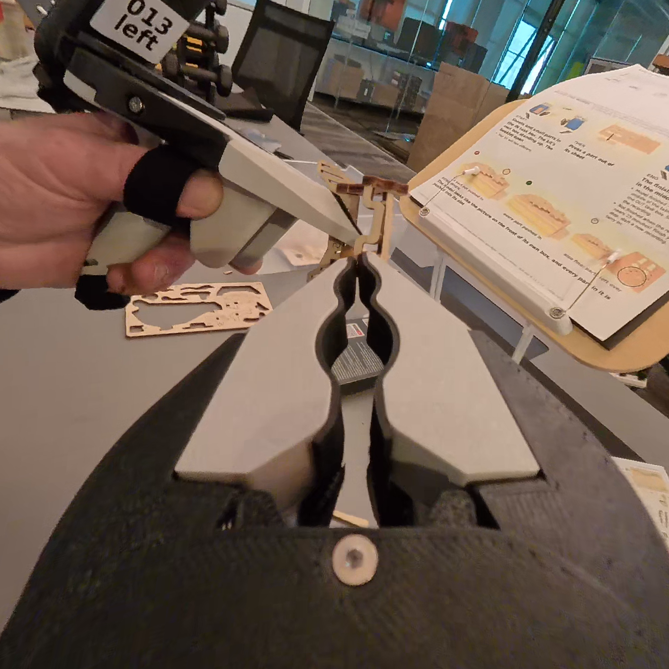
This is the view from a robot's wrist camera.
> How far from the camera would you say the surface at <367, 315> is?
around 53.1 cm
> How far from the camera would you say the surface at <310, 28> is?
around 141.8 cm
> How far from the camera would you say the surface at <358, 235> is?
around 15.8 cm
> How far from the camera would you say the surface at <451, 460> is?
around 6.7 cm
